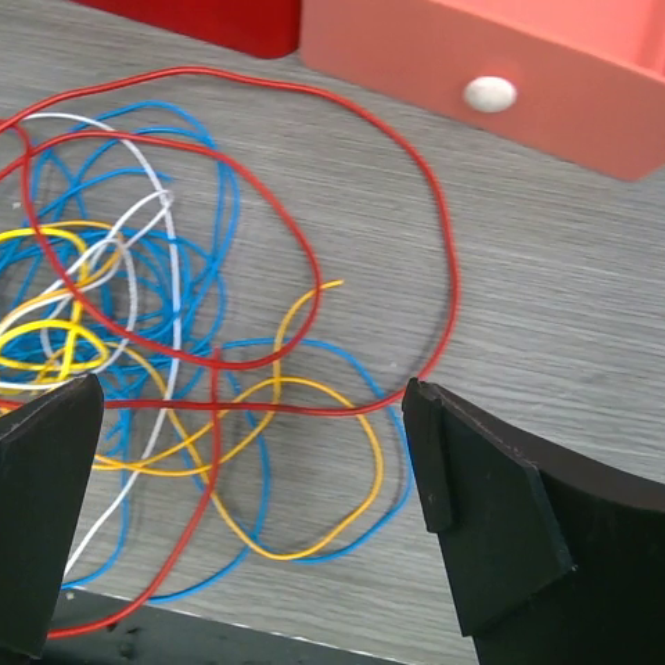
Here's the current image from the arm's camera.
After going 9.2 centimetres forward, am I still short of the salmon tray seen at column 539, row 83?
Yep.
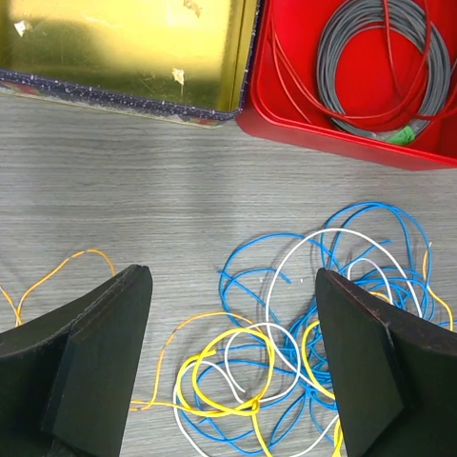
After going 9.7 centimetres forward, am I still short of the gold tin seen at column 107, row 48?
Yep.
